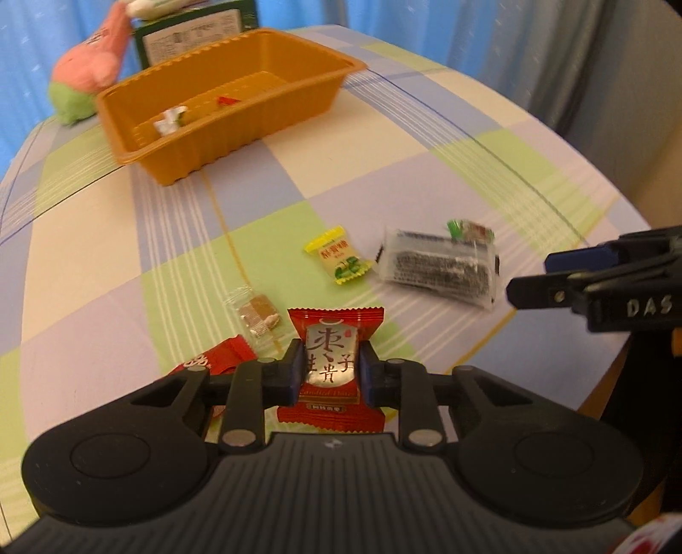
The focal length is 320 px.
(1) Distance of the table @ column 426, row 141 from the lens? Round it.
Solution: Approximately 32 centimetres.
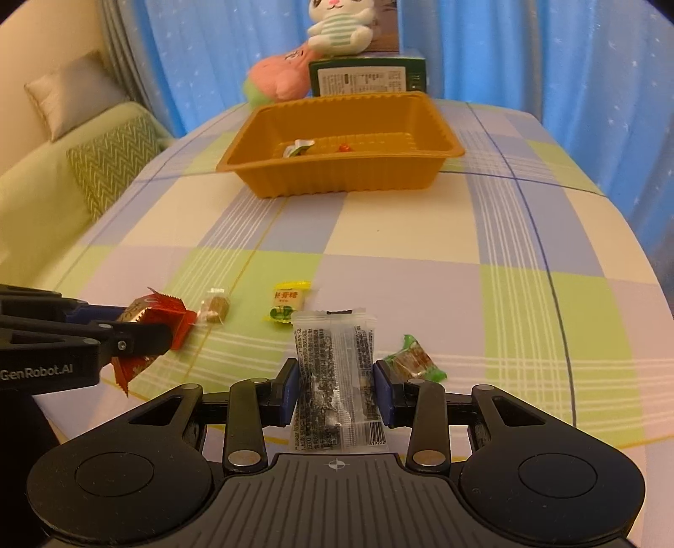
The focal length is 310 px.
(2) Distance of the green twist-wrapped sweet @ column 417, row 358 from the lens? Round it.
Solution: Approximately 20 centimetres.
